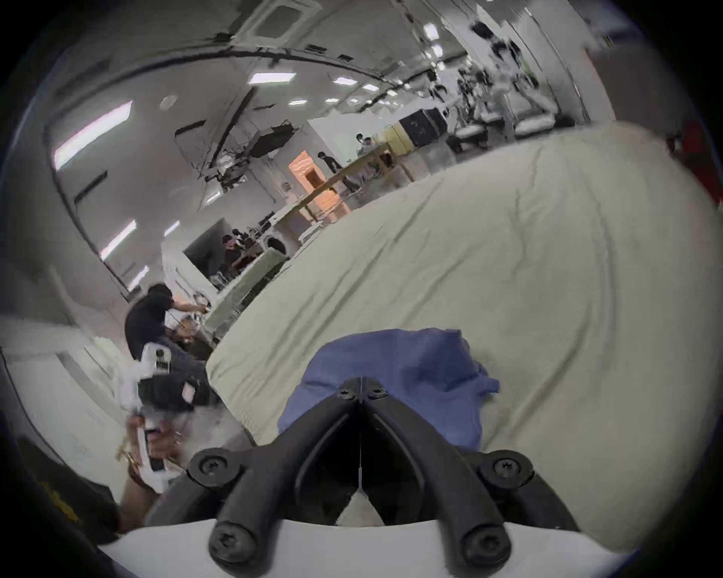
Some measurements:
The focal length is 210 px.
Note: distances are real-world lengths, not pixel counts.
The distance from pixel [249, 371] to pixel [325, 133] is 7.7 metres.
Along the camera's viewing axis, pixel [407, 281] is 0.4 metres out.
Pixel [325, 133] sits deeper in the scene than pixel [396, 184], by 4.1 metres.
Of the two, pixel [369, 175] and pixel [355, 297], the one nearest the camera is pixel [355, 297].
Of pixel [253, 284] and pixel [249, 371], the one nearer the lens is pixel [249, 371].
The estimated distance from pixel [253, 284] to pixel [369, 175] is 6.0 metres.
